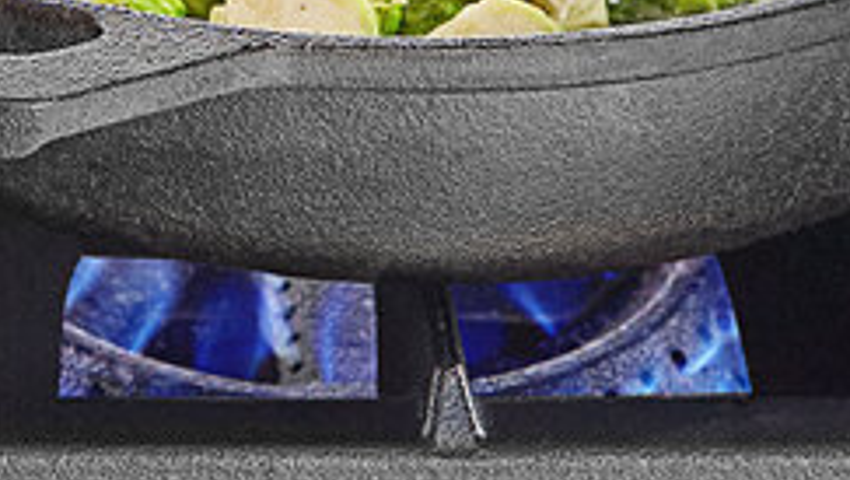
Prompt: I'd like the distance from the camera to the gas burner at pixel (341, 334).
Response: 90.7 cm.

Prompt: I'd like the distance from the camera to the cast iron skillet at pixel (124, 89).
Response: 75.6 cm.

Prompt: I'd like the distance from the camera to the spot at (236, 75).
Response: 75.9 cm.

